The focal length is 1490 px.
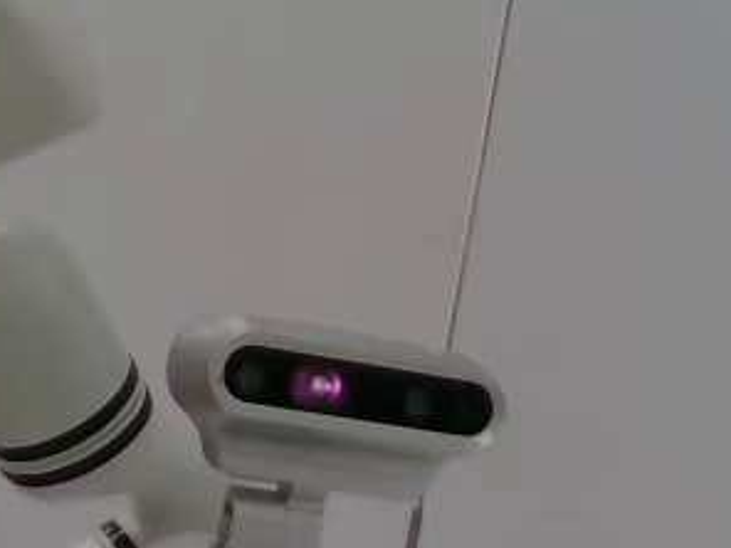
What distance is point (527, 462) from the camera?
754 mm

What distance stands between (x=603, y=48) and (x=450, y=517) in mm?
249

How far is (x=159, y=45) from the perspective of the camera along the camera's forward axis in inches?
29.40

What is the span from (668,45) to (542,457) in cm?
21.7

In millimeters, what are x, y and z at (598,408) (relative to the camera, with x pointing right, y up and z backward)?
(118, -68, -756)

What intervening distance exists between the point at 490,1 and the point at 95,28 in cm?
19.8

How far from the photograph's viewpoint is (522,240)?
0.754m

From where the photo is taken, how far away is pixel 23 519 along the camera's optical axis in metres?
0.746

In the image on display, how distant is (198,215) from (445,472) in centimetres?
17.9

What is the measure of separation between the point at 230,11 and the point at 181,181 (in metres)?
0.089

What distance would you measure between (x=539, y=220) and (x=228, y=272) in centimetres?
15.9

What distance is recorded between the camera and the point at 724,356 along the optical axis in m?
0.760

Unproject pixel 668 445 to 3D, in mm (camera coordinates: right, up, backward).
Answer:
(153, -87, -758)

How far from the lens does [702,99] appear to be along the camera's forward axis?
0.760 m

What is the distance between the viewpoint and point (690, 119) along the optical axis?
0.760m

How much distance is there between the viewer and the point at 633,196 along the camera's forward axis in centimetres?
75.8

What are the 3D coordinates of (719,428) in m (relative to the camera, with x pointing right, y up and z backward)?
(0.179, -0.078, -0.760)

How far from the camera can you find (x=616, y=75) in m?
0.758
